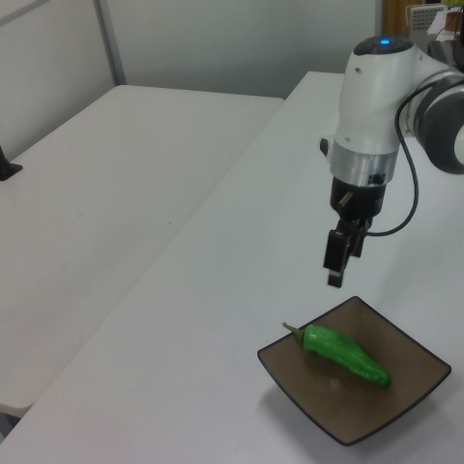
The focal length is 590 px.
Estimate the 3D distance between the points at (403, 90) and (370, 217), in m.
0.182
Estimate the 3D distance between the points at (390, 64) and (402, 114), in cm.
7.0
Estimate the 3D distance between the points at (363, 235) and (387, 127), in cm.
22.1
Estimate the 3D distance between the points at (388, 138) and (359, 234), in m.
0.152
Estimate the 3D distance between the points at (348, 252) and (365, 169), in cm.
13.3
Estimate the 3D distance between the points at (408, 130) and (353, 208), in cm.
12.4
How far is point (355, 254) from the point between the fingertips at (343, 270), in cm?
4.4
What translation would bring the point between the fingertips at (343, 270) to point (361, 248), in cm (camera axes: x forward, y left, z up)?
2.0, -3.0, 3.2
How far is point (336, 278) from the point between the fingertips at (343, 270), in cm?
6.1
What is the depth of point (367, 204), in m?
0.797
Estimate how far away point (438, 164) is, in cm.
70.0
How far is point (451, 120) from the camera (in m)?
0.660
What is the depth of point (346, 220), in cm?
81.3
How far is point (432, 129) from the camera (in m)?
0.677
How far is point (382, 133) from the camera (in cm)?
73.6
